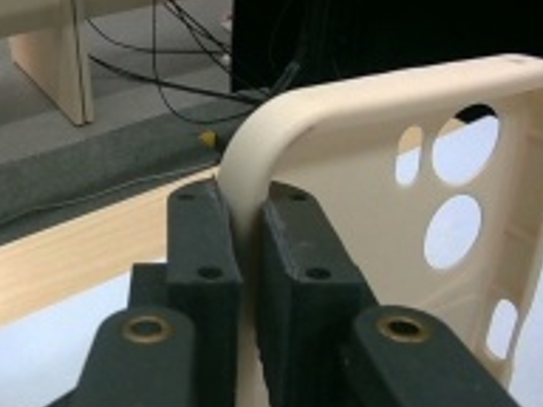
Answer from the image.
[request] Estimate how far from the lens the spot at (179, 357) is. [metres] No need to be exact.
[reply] 0.07
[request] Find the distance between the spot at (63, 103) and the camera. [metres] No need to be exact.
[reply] 1.87
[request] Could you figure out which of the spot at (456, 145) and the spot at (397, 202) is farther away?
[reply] spot at (456, 145)
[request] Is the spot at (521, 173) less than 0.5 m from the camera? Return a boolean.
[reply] true
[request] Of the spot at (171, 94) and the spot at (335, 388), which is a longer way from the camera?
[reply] spot at (171, 94)
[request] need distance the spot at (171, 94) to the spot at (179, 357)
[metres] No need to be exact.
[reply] 2.03
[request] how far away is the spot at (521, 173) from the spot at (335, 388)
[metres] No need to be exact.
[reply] 0.14
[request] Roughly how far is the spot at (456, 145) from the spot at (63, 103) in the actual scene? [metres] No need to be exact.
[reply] 1.54
